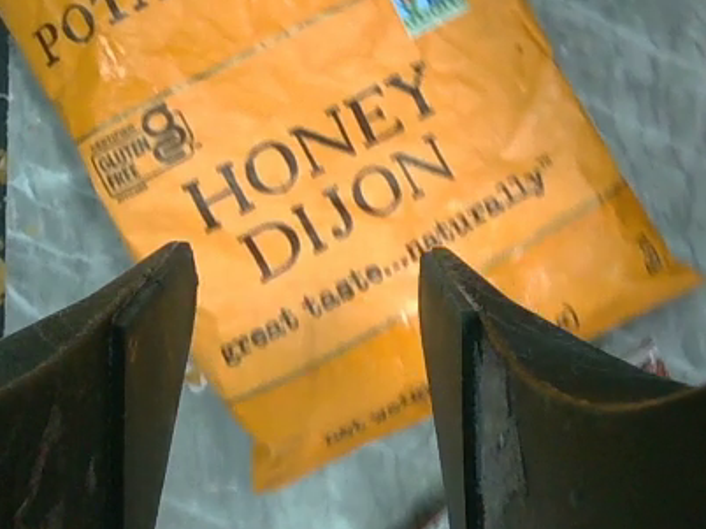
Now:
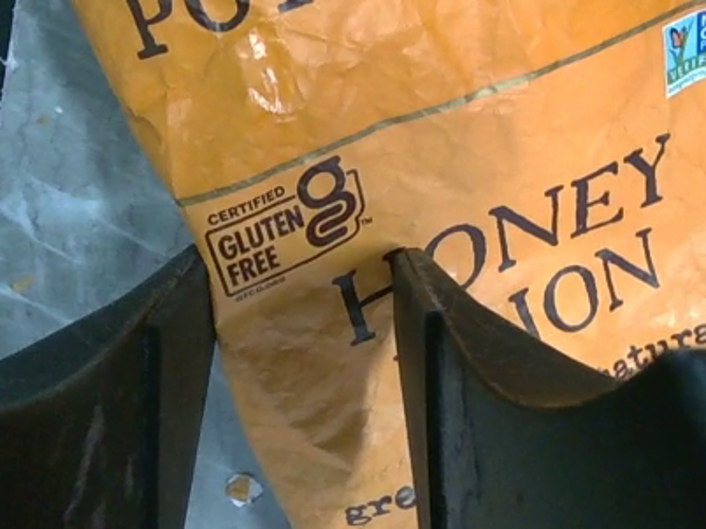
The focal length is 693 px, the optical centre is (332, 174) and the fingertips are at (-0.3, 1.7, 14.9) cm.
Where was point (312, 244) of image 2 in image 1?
[161, 162]
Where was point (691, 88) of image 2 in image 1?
[435, 31]
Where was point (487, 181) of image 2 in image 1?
[277, 110]
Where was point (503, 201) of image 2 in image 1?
[295, 122]
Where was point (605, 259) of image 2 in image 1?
[400, 160]
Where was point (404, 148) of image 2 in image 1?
[210, 93]
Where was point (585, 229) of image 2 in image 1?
[375, 139]
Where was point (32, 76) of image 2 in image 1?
[22, 103]
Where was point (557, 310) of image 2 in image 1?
[366, 201]
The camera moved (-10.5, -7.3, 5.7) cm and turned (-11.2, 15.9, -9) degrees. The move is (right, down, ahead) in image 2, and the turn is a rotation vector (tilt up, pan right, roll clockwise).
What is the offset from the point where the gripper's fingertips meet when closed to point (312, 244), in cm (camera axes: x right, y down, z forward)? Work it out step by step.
In image 1: (161, 162)
Lens distortion: small
Corrected for the turn = (161, 162) rotated by (11.2, -15.9, 9) degrees = (-56, -34)
Shift in x = -56 - 312 = -368 px
Pixels from centre = -56 - 332 = -388 px
Depth = (focal length * move right - pixels from centre * move ahead) / shift = (693 * (-10.5) - (-388) * 5.7) / (-368) = (-7276.5 - (-2211.6)) / (-368) = -5064.9 / (-368) = 13.8 cm
Right of the camera = (x - centre x) * depth / focal length = (312 - 332) * 13.8 / 693 = -0.4 cm
Down from the camera = (y - centre y) * depth / focal length = (244 - 174) * 13.8 / 693 = 1.4 cm
Offset = (right, down, depth) - fingertips = (-0.4, 1.4, 13.8) - (-0.3, 1.7, 14.9) = (-0.1, -0.3, -1.1) cm
Between the fingers? maybe
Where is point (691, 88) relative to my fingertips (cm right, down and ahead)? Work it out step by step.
In image 1: (435, 31)
Lens distortion: small
Corrected for the turn = (435, 31) rotated by (11.2, -15.9, 9) degrees = (275, -113)
Shift in x = 275 - 691 = -416 px
Pixels from centre = 275 - 332 = -57 px
Depth = (focal length * move right - pixels from centre * move ahead) / shift = (693 * (-10.5) - (-57) * 5.7) / (-416) = (-7276.5 - (-324.9)) / (-416) = -6951.6 / (-416) = 16.7 cm
Right of the camera = (x - centre x) * depth / focal length = (691 - 332) * 16.7 / 693 = 8.7 cm
Down from the camera = (y - centre y) * depth / focal length = (88 - 174) * 16.7 / 693 = -2.1 cm
Offset = (right, down, depth) - fingertips = (8.7, -2.1, 16.7) - (-0.3, 1.7, 14.9) = (9.0, -3.8, 1.8) cm
Between the fingers? no
